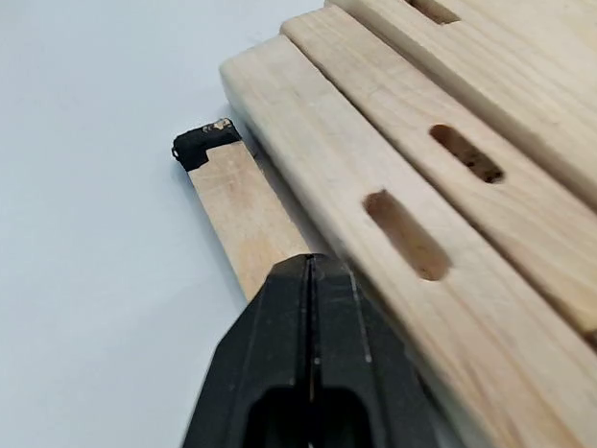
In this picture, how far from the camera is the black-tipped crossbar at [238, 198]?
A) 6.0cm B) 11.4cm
B)
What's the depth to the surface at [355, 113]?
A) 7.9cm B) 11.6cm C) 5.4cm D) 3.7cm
B)
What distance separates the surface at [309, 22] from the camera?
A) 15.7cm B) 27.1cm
A)
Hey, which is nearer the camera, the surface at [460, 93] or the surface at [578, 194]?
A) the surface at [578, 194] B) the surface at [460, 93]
A)
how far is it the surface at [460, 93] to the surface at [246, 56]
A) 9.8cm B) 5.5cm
A)
